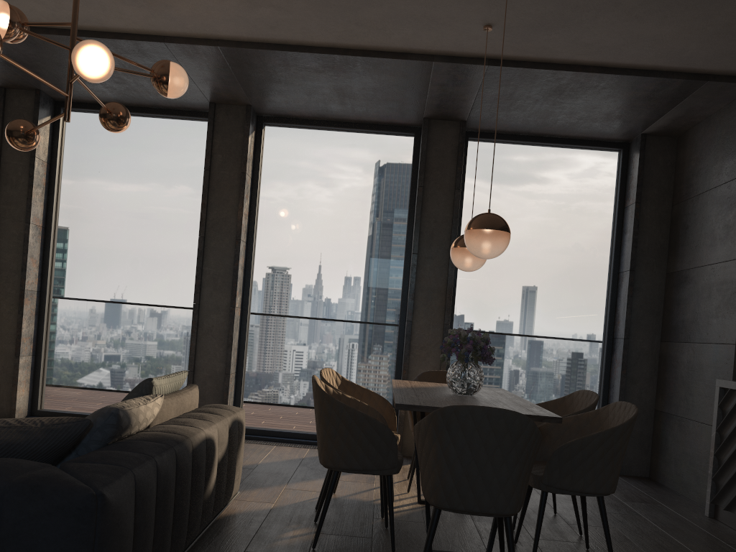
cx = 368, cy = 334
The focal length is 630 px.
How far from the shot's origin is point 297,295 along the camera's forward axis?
5.94 metres

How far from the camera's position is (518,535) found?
11.3 ft

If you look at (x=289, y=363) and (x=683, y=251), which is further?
(x=289, y=363)

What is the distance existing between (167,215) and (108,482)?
176 inches

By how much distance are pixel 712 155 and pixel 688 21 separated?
4.98 ft

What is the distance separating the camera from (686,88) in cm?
455

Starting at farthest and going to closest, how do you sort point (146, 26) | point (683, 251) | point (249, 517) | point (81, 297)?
point (81, 297) → point (683, 251) → point (146, 26) → point (249, 517)

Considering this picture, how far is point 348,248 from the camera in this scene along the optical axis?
593cm

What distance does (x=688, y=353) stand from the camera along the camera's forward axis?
5.07 m

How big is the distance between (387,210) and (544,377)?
213 cm

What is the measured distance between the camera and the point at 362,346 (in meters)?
5.93

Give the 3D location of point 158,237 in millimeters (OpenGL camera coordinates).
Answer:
(-1973, 910, -5976)

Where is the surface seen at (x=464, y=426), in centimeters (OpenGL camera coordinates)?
(38, -36, -250)

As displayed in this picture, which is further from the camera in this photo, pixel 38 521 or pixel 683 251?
pixel 683 251

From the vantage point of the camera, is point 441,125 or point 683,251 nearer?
point 683,251

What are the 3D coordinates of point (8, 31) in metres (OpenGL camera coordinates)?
(-1.71, 1.44, -3.02)

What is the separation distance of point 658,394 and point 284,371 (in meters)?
3.35

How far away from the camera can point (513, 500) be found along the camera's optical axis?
2.55 meters

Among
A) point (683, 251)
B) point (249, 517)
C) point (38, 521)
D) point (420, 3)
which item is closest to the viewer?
point (38, 521)

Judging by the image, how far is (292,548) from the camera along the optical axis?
10.2 ft

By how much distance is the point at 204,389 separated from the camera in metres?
5.70

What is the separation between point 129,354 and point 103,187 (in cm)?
159

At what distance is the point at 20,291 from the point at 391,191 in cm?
348
